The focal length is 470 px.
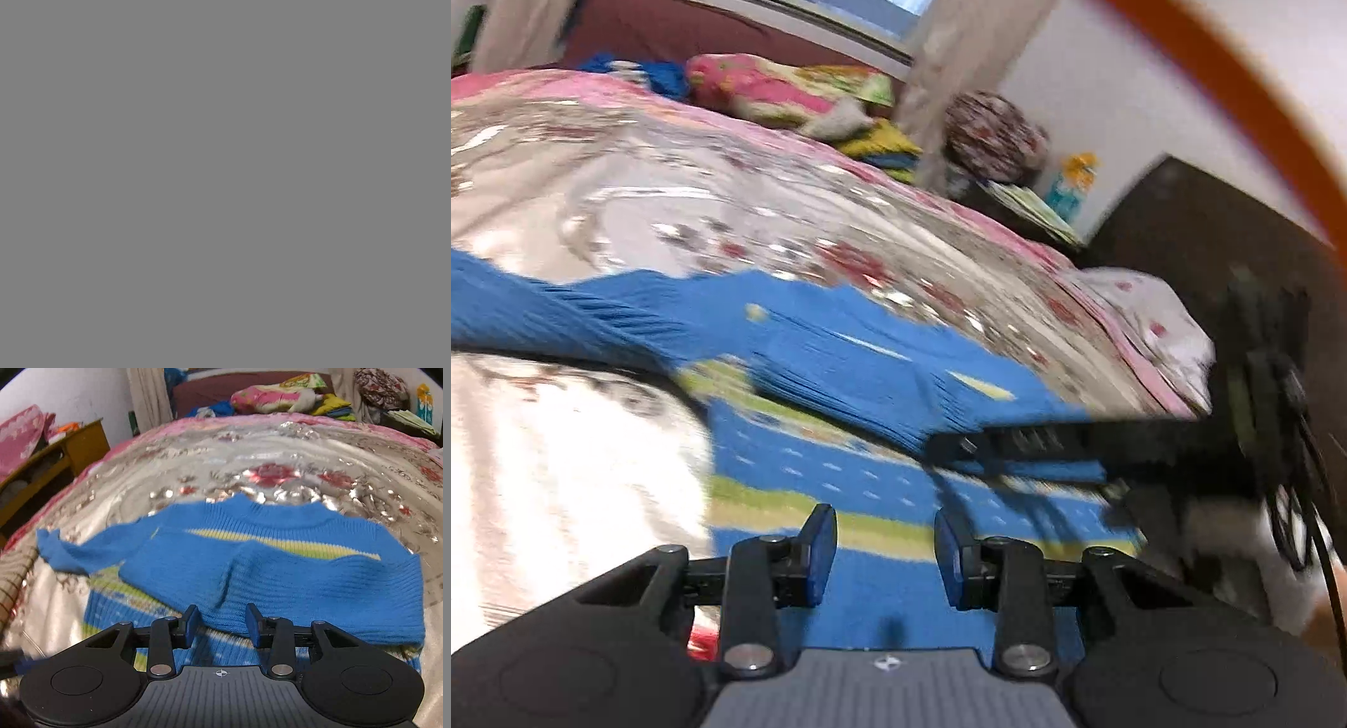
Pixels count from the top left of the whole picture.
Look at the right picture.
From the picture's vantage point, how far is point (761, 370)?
250mm

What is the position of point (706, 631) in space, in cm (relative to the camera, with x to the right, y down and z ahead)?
(-6.9, 9.4, 14.1)

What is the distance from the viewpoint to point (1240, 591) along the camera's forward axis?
0.153 meters

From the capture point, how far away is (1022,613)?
0.230 feet

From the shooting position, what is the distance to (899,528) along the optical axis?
0.229 m

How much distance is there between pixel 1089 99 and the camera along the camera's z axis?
188.2 cm

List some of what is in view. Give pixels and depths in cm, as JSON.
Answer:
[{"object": "sweater", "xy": [858, 404], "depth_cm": 27.2}]

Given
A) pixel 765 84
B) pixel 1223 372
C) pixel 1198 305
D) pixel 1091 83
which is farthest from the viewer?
pixel 1091 83

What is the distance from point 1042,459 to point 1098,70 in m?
2.360

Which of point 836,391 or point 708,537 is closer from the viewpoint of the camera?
point 708,537

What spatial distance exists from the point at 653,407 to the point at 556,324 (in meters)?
0.067

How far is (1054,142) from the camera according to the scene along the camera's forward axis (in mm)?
2067

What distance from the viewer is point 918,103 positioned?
2.009 metres

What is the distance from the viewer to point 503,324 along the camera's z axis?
0.174m

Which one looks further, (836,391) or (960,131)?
(960,131)

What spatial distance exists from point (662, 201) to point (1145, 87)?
6.766 feet

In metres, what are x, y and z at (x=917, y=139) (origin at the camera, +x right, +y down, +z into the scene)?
(0.094, -1.081, 2.099)

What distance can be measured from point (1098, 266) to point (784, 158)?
1225 mm
